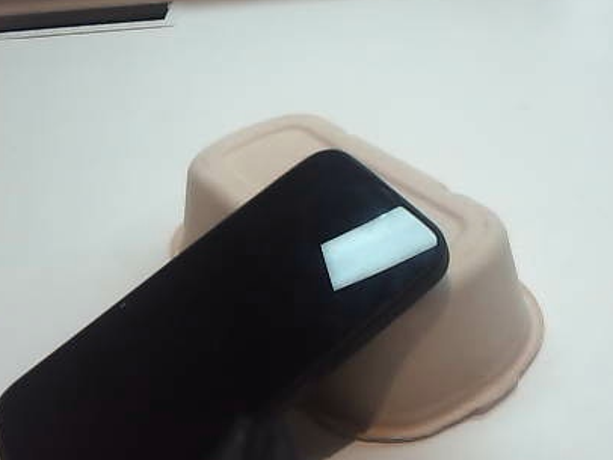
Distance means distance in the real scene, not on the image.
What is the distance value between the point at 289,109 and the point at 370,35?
0.143 m

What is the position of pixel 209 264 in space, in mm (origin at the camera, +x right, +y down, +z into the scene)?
(-36, 13, 258)

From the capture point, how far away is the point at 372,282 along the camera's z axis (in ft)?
0.762

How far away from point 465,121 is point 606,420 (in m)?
0.230

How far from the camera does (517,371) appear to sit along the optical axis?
0.890 ft

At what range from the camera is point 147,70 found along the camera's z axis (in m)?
0.550

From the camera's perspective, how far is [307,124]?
34.9 centimetres

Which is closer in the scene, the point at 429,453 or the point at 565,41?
the point at 429,453

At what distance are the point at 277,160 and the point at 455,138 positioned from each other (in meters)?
0.148

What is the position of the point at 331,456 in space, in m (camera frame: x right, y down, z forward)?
(0.009, 0.081, 0.254)

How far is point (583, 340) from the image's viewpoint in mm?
285

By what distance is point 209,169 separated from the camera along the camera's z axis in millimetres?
322

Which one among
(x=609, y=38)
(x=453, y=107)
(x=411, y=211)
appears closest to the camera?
(x=411, y=211)

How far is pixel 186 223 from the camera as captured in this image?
34.1 centimetres

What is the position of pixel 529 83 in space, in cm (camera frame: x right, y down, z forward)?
(15.6, -10.3, 47.3)

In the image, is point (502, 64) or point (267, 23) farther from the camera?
point (267, 23)

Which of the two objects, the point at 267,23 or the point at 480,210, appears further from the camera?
the point at 267,23

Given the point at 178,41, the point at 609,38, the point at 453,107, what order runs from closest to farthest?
the point at 453,107 → the point at 609,38 → the point at 178,41

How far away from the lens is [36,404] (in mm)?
248

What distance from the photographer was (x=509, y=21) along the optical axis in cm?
56.5

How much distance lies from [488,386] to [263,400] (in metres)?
0.094

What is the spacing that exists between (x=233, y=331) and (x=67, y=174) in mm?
239

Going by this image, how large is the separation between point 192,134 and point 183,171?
0.046 meters
